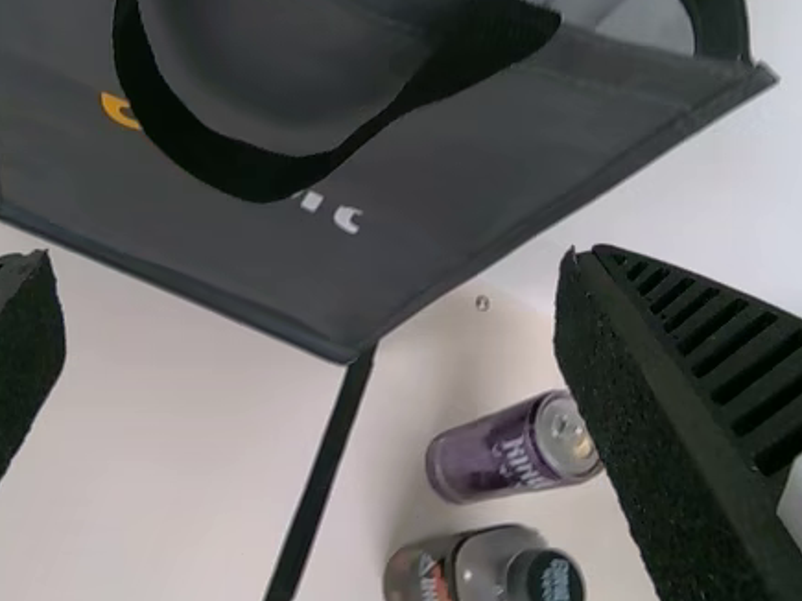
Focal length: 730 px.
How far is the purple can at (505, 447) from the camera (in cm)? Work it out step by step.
Actual size ≈ 5.1 cm
Opposite edges: (493, 413), (522, 490)
Apparent size = sqrt((522 - 493)^2 + (490 - 413)^2) = 82 px
Depth = focal length * actual size / apparent size = 730 * 5.1 / 82 = 45.4 cm
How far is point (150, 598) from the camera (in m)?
0.454
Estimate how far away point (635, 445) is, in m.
0.085
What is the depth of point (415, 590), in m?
0.455
